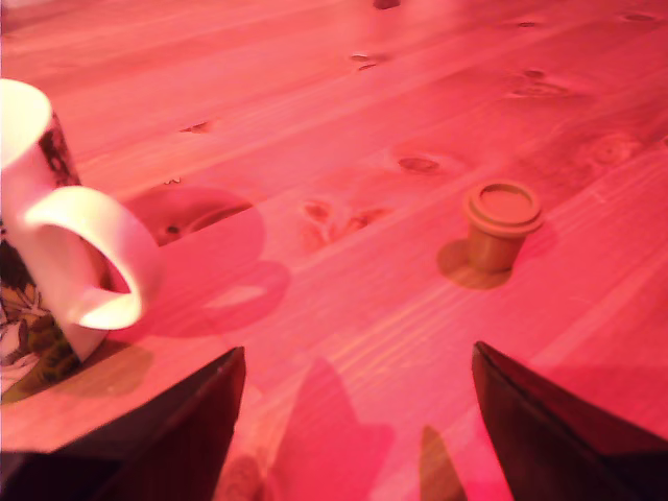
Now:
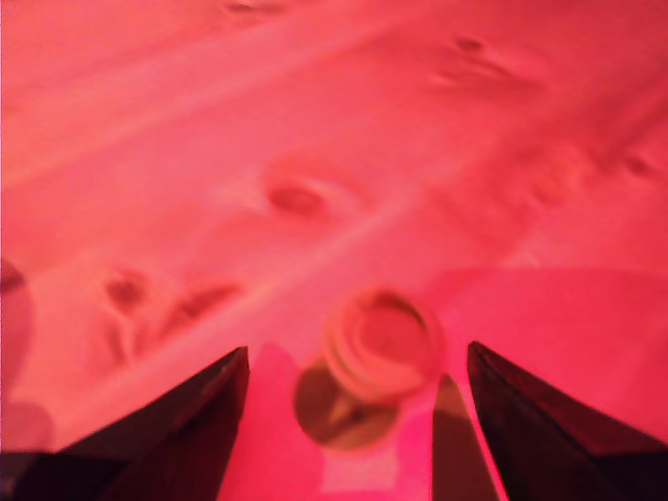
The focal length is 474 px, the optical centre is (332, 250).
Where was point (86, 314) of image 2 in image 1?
[295, 221]
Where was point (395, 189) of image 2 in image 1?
[489, 158]
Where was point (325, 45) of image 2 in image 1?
[423, 77]
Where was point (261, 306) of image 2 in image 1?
[406, 219]
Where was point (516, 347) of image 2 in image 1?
[589, 241]
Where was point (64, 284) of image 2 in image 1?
[278, 207]
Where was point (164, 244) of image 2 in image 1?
[335, 188]
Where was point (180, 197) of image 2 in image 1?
[340, 164]
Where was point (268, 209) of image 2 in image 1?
[400, 170]
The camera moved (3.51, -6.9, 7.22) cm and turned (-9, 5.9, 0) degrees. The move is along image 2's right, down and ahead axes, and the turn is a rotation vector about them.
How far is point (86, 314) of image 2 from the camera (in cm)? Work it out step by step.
Match in image 1: (295, 221)
Lens distortion: small
Corrected for the turn = (295, 221) rotated by (9, -5.9, 0) degrees = (244, 144)
Disparity in y = 144 - 314 = -170 px
Pixels from centre = 144 - 250 = -106 px
Depth = (focal length * move down - pixels from centre * move ahead) / disparity = (474 * (-6.9) - (-106) * 7.22) / (-170) = (-3270.6 - (-765.32)) / (-170) = -2505.28 / (-170) = 14.7 cm
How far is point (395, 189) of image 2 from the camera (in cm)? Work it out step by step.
Match in image 1: (489, 158)
Lens distortion: small
Corrected for the turn = (489, 158) rotated by (9, -5.9, 0) degrees = (442, 81)
Disparity in y = 81 - 189 = -108 px
Pixels from centre = 81 - 250 = -169 px
Depth = (focal length * move down - pixels from centre * move ahead) / disparity = (474 * (-6.9) - (-169) * 7.22) / (-108) = (-3270.6 - (-1220.18)) / (-108) = -2050.42 / (-108) = 19.0 cm
